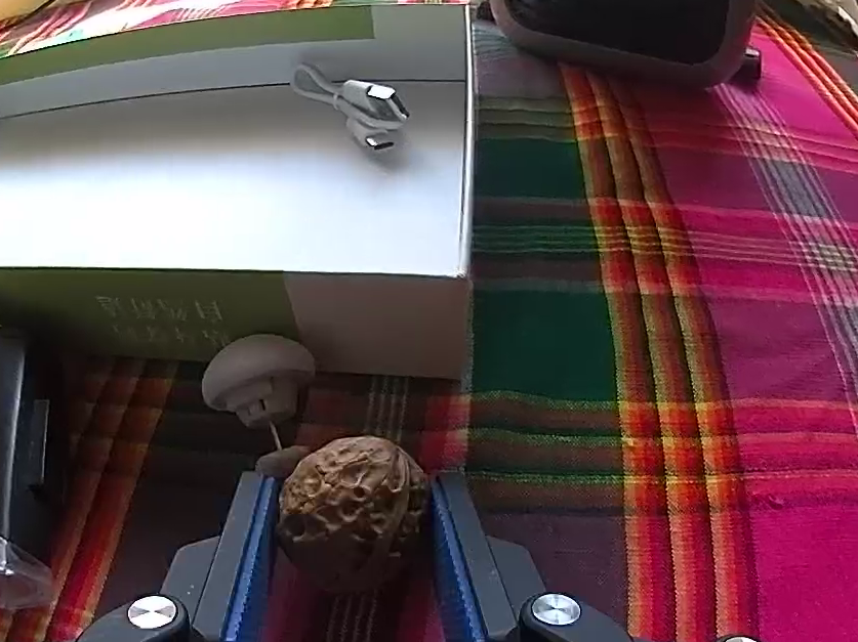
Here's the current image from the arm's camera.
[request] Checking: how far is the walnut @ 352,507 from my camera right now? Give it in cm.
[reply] 10.7
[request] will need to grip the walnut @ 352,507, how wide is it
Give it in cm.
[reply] 2.6
